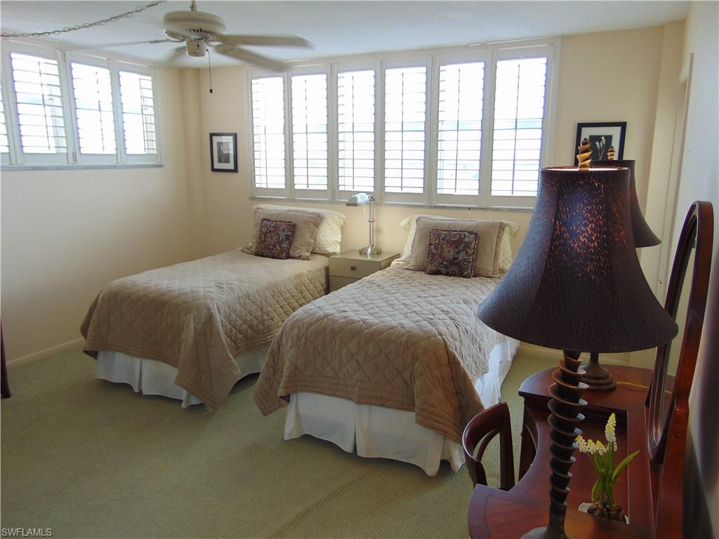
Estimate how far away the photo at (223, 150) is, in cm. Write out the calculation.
Edges: (223, 132), (223, 172)
Real span: about 40.9 cm
Span in the image = 172 - 132 = 40 px
Focal length: about 520 px
Distance = focal length * real span / span in the image = 520 * 40.9 / 40 = 531.7 cm
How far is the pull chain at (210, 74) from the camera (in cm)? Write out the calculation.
Edges: (208, 49), (211, 94)
Real span: about 21.8 cm
Span in the image = sqrt((211 - 208)^2 + (94 - 49)^2) = 45 px
Distance = focal length * real span / span in the image = 520 * 21.8 / 45 = 251.9 cm
